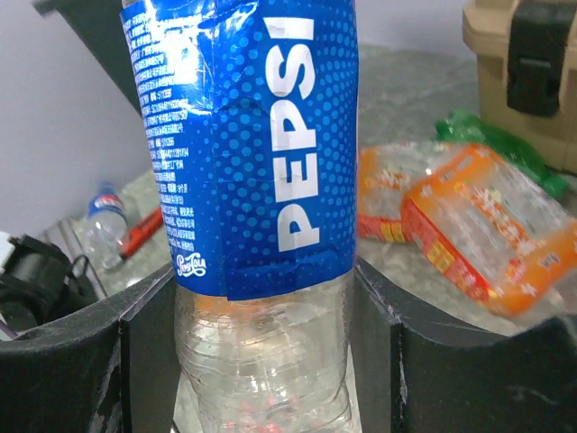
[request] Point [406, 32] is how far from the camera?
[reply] 76.4 cm
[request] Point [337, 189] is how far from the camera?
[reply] 10.2 cm
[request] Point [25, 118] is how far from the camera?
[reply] 63.3 cm
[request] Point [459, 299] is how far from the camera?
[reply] 39.3 cm
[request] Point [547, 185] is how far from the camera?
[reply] 41.5 cm
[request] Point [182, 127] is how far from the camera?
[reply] 9.1 cm
